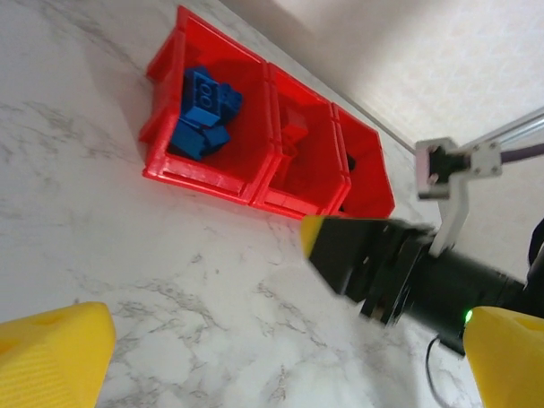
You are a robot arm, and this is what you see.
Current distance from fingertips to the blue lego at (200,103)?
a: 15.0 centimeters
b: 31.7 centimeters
b

